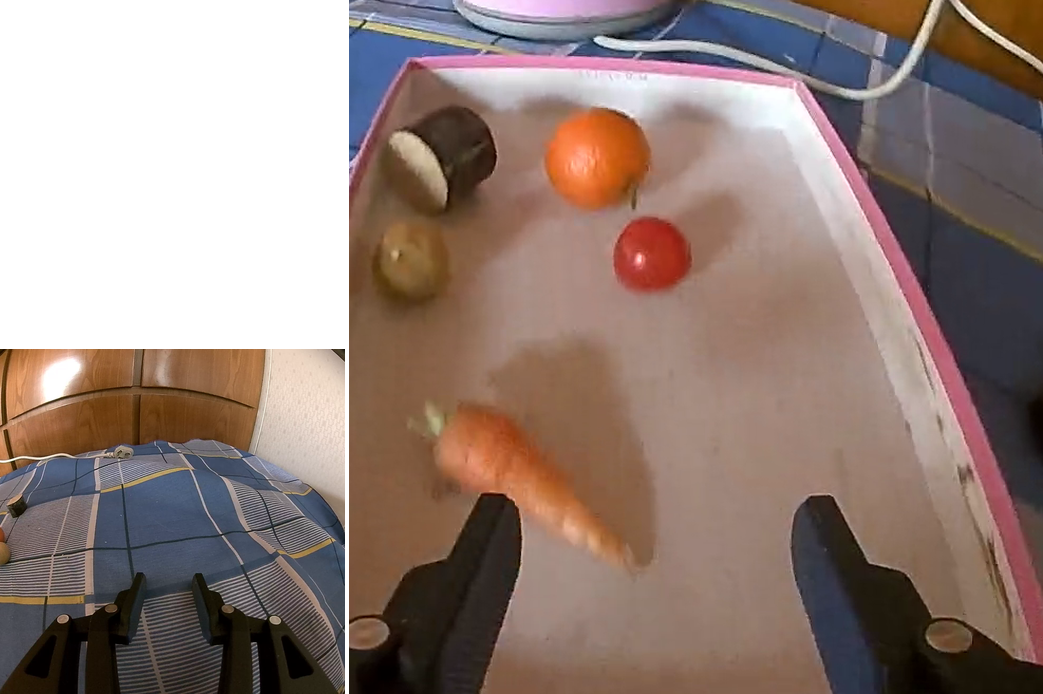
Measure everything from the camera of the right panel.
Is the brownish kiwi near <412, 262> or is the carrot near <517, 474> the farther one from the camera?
the brownish kiwi
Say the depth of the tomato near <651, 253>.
215 mm
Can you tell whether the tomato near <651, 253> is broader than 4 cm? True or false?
false
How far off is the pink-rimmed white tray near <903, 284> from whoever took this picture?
213 mm
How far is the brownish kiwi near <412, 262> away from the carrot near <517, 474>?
80 mm
